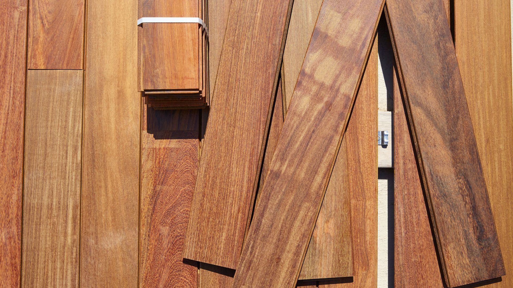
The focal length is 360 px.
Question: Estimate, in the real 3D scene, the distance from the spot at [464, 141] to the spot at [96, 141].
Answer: Around 596 mm

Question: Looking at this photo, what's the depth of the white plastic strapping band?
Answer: Around 544 mm

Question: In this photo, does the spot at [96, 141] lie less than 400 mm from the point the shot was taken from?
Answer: No

